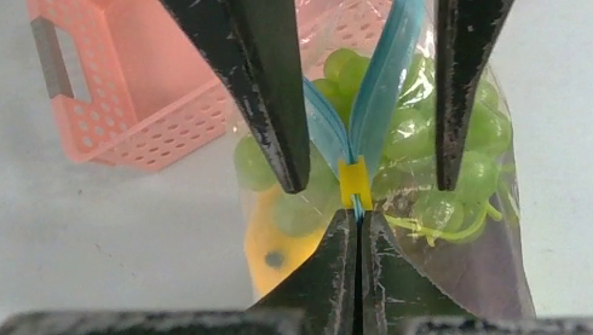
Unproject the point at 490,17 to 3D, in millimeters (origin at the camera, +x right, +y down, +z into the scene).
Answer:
(37, -29, 95)

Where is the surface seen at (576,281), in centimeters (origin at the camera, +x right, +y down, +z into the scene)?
(18.8, 7.7, 32.8)

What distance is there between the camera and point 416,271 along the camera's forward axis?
0.096 meters

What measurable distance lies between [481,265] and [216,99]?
0.263 metres

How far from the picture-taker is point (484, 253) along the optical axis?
0.601ft

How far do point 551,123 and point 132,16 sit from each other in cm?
40.1

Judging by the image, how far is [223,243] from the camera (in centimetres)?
43.5

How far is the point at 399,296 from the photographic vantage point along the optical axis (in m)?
0.084

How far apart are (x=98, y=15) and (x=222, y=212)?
0.233 metres

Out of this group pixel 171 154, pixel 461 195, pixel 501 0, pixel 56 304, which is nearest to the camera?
pixel 501 0

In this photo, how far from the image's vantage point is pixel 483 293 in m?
0.186

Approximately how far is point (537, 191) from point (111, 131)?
1.139 ft

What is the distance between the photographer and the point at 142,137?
40.7 centimetres

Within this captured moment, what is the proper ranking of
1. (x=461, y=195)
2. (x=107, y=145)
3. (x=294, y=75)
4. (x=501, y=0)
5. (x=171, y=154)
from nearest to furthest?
1. (x=501, y=0)
2. (x=294, y=75)
3. (x=461, y=195)
4. (x=107, y=145)
5. (x=171, y=154)

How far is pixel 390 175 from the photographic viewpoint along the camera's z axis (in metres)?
0.171

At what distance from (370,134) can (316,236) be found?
4.3 cm

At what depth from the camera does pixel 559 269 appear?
334 millimetres

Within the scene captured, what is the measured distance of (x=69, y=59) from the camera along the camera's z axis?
1.491ft

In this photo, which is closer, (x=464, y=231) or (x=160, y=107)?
(x=464, y=231)

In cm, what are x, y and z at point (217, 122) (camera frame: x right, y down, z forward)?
(-6.2, -3.7, 43.5)

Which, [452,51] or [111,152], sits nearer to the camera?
[452,51]

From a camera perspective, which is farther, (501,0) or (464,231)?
(464,231)
